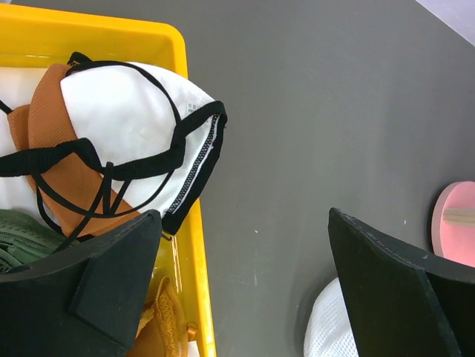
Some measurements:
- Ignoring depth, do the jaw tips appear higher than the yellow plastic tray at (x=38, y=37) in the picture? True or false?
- False.
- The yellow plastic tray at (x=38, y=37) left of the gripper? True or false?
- true
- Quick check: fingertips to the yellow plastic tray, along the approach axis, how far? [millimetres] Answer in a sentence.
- The along-axis distance from the fingertips to the yellow plastic tray works out to 173 millimetres.
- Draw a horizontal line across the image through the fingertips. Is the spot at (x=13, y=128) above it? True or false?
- True.
